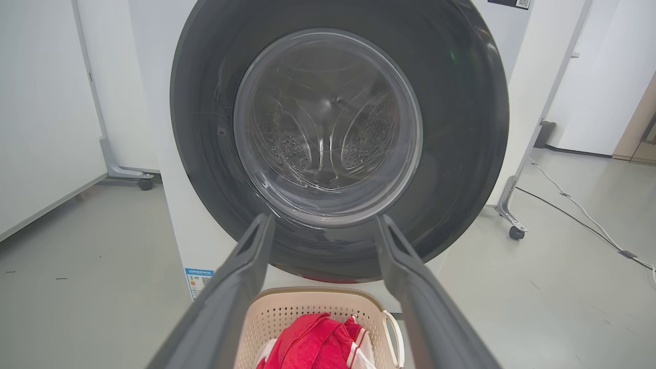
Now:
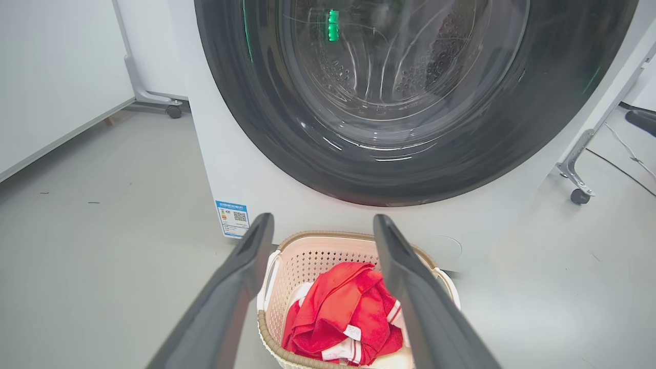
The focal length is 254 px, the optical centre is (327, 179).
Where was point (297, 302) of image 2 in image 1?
[263, 359]
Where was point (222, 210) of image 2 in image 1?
[191, 276]
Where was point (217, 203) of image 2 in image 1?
[186, 270]
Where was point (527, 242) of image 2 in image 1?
[473, 279]
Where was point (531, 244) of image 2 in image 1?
[477, 281]
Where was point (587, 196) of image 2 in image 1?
[522, 232]
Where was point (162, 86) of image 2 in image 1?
[134, 161]
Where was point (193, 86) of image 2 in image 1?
[169, 171]
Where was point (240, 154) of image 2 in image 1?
[208, 224]
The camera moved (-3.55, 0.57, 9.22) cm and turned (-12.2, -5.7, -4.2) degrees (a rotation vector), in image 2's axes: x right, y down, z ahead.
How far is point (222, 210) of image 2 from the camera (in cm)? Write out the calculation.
Match in image 1: (191, 276)
Lens distortion: small
Without the rotation = (191, 276) rotated by (12.2, 5.7, 4.2) degrees = (224, 207)
Shift in y = 207 - 210 = -3 px, too small to triangulate
Depth ~ 51.5 cm
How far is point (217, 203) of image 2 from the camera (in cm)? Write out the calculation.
Match in image 1: (186, 270)
Lens distortion: small
Without the rotation = (186, 270) rotated by (12.2, 5.7, 4.2) degrees = (219, 201)
Shift in x = 219 - 217 = 2 px, too small to triangulate
Depth ~ 50.4 cm
